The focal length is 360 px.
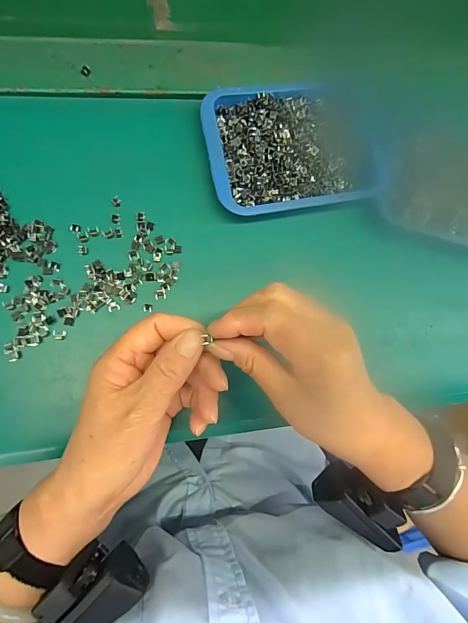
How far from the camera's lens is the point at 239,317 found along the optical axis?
0.202 meters

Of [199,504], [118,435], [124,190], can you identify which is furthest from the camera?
[199,504]

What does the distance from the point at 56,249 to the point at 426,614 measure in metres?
0.353

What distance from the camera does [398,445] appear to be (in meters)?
0.227

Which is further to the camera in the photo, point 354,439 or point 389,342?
point 389,342

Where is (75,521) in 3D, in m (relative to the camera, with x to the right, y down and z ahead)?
(-0.090, 0.120, 0.207)

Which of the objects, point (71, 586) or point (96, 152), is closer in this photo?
point (71, 586)

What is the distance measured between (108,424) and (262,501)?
0.234 m

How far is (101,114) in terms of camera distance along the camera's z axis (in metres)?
0.317

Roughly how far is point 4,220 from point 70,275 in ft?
0.222

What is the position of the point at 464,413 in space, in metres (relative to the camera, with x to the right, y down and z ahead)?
(0.625, 0.278, 0.985)

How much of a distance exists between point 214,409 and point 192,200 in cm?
18.2

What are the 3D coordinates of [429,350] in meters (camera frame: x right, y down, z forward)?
(0.181, 0.036, 0.336)

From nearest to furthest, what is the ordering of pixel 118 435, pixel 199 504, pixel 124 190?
1. pixel 118 435
2. pixel 124 190
3. pixel 199 504

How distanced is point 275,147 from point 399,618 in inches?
13.51

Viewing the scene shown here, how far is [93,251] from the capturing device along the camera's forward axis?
0.302 m

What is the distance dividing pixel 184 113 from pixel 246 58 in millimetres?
86

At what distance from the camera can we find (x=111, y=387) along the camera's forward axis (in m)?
0.207

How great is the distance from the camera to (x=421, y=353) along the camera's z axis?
335 mm

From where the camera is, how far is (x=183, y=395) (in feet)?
0.845

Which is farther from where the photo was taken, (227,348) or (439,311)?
(439,311)

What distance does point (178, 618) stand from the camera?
0.198m

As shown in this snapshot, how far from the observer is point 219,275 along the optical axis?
0.322 m
